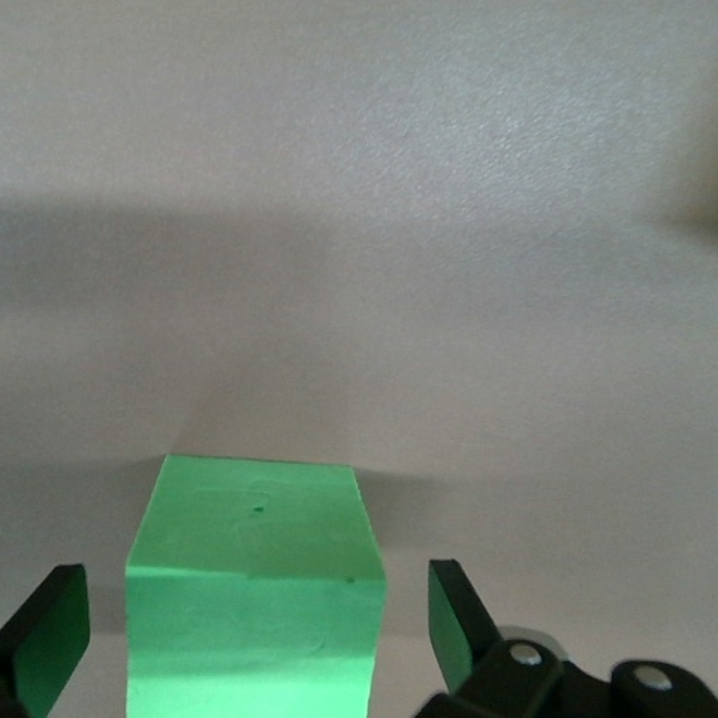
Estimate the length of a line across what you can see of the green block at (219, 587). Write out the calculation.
Physical size ~ 5.8 cm
Edges: (126, 587), (385, 587)
Size in the image = 385 - 126 = 259 px
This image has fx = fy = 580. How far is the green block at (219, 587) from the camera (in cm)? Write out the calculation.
Distance from the camera = focal length * physical size / size in the image = 580 * 5.8 / 259 = 13.0 cm
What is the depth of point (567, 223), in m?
0.172
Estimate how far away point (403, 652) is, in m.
0.212
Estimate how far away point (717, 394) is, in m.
0.190
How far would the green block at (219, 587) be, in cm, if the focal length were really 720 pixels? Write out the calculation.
Distance from the camera = focal length * physical size / size in the image = 720 * 5.8 / 259 = 16.1 cm
